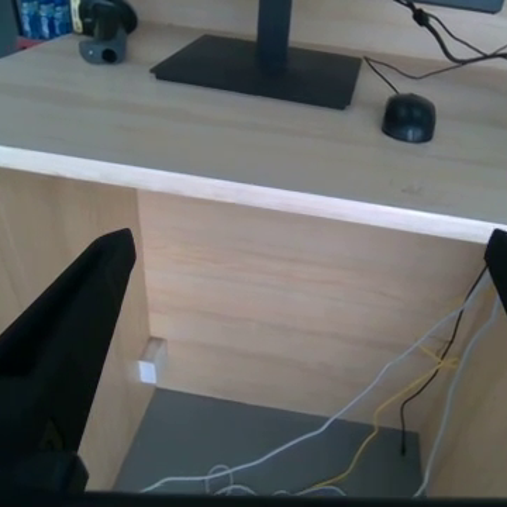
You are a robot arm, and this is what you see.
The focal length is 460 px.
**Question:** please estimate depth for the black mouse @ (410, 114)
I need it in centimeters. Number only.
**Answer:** 43.2

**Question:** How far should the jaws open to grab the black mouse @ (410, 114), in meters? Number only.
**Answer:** 0.048

